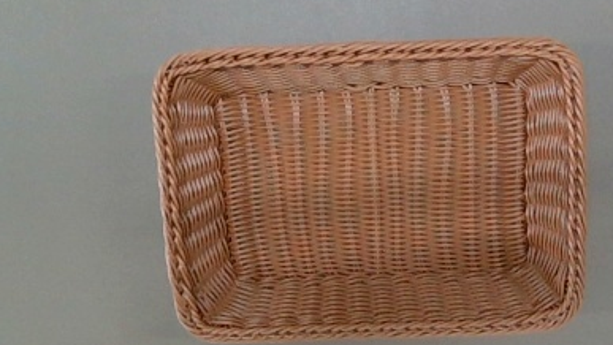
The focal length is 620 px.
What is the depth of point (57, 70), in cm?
53.9
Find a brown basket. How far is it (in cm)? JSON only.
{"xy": [360, 189], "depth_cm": 55.2}
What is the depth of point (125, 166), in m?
0.551
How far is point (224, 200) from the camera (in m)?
0.551
